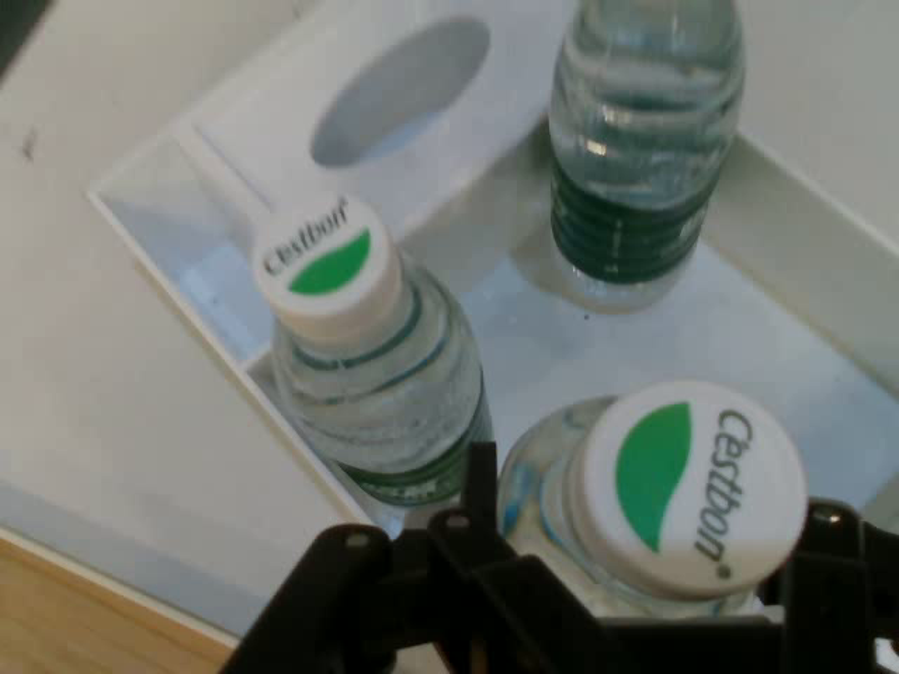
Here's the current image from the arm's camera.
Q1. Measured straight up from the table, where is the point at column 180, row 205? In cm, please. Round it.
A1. Relative to the table, the height of the point at column 180, row 205 is 5 centimetres.

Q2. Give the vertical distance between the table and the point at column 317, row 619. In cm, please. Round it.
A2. Measured up from the table, the point at column 317, row 619 is at 24 centimetres.

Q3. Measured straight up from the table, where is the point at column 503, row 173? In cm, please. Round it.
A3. The point at column 503, row 173 is 7 centimetres above the table.

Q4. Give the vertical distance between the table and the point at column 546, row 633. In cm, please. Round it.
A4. Relative to the table, the height of the point at column 546, row 633 is 25 centimetres.

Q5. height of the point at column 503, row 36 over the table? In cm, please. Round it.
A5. Relative to the table, the height of the point at column 503, row 36 is 8 centimetres.

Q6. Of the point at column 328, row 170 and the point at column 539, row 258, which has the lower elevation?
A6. The one that's lower is the point at column 539, row 258.

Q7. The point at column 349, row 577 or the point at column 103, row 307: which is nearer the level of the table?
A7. Of the point at column 349, row 577 and the point at column 103, row 307, the point at column 103, row 307 is lower.

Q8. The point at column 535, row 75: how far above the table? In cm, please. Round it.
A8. The point at column 535, row 75 is 8 centimetres above the table.

